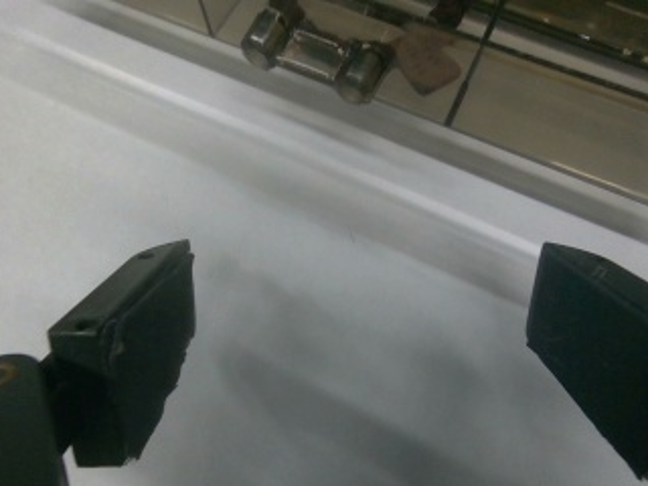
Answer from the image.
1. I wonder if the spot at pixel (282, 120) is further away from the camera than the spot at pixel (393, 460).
yes
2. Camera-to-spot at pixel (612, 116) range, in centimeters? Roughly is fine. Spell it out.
nine centimetres
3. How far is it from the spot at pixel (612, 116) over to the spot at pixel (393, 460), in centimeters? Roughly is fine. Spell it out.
nine centimetres
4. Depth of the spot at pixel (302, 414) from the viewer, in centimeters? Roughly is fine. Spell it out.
eleven centimetres
